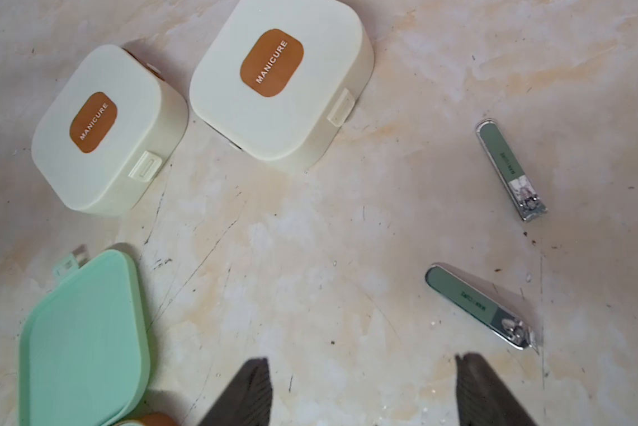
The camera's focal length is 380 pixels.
Quick check: is the end effector to the left of the small clipper @ (532, 207)? Yes or no?
Answer:
Yes
Horizontally in the image, which side of the gripper is the green-handled clipper @ (476, 296) on?
Answer:
right
To reach the small clipper @ (532, 207) in this image, which way should the green-handled clipper @ (476, 296) go vertically?
Answer:
up
After the gripper moves 20 centimetres in its pointing direction, are the fingertips short of the point level with the small clipper @ (532, 207)? Yes or no?
Answer:
No
